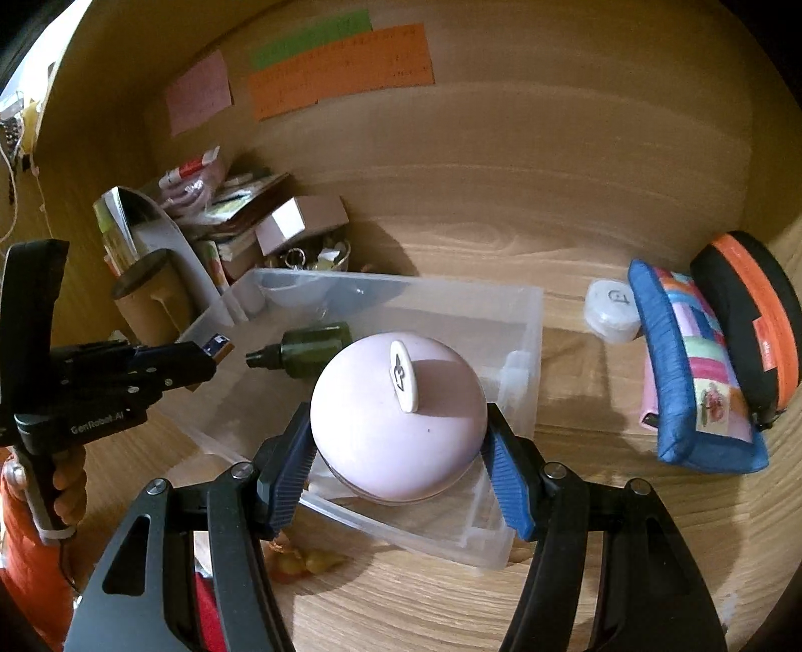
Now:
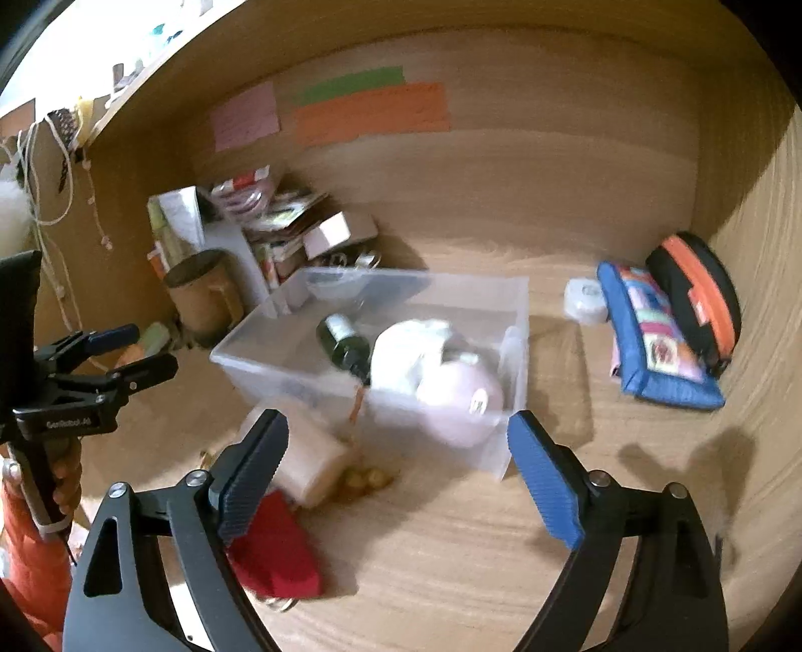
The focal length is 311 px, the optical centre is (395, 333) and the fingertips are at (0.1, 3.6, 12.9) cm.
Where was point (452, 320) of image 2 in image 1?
[439, 335]
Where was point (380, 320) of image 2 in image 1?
[349, 329]
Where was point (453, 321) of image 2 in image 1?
[440, 336]
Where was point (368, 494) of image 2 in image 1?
[307, 577]
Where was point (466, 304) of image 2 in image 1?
[460, 311]
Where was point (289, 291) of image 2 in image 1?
[241, 295]
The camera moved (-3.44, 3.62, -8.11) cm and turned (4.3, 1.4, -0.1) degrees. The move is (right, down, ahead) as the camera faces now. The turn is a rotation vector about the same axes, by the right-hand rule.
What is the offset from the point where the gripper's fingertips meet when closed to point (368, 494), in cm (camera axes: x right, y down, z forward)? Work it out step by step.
Same point in image 1: (307, 577)
Lens distortion: too large to triangulate
Estimated depth ≈ 20.6 cm
Right of the camera ≈ -2.0 cm
Down from the camera ≈ 11.8 cm
Offset = (right, down, depth) - fingertips = (-2.0, 11.8, 20.6) - (0.1, 3.6, 12.9) = (-2.1, 8.2, 7.7) cm
Between the fingers? no
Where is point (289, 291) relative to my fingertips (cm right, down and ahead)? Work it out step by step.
Same point in image 1: (241, 295)
Lens distortion: too large to triangulate
Estimated depth ≈ 33.6 cm
Right of the camera ≈ -11.9 cm
Down from the camera ≈ -4.8 cm
Offset = (right, down, depth) - fingertips = (-11.9, -4.8, 33.6) - (0.1, 3.6, 12.9) = (-12.0, -8.4, 20.7) cm
Between the fingers? no
